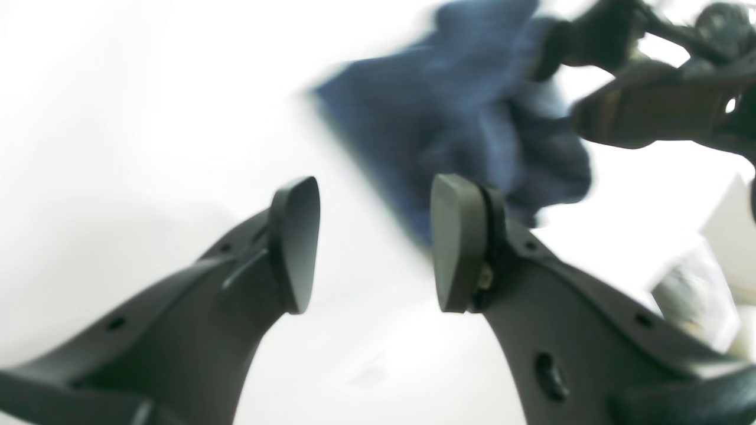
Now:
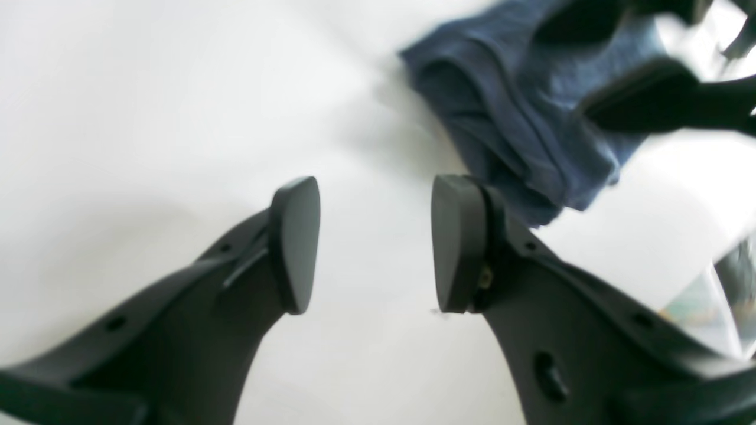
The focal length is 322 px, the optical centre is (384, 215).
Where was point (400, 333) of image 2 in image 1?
[304, 411]
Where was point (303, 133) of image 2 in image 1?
[188, 182]
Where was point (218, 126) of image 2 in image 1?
[77, 175]
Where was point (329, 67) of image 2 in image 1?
[224, 107]
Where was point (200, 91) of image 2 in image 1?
[55, 134]
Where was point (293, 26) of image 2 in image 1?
[183, 61]
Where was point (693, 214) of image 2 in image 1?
[609, 251]
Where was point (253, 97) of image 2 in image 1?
[125, 140]
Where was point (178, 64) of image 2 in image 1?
[28, 101]
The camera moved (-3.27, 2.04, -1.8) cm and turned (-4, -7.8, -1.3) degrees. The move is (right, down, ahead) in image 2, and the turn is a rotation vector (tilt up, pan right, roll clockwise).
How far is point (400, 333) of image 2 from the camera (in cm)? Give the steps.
Match in image 1: (304, 411)
Lens distortion: small
Corrected for the turn = (304, 411) rotated by (4, 7.8, 1.3) degrees = (348, 376)
Disparity in x = 348 - 400 = -52 px
Pixels from centre = 348 - 384 = -36 px
Depth = (focal length · move right - pixels from centre · move ahead) / disparity = (322 · (-3.27) - (-36) · (-1.8)) / (-52) = (-1052.94 - 64.8) / (-52) = -1117.74 / (-52) = 21.5 cm
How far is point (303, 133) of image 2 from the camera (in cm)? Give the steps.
Match in image 1: (188, 182)
Lens distortion: small
Corrected for the turn = (188, 182) rotated by (4, 7.8, 1.3) degrees = (243, 158)
Disparity in x = 243 - 303 = -60 px
Pixels from centre = 243 - 384 = -141 px
Depth = (focal length · move right - pixels from centre · move ahead) / disparity = (322 · (-3.27) - (-141) · (-1.8)) / (-60) = (-1052.94 - 253.8) / (-60) = -1306.74 / (-60) = 21.8 cm
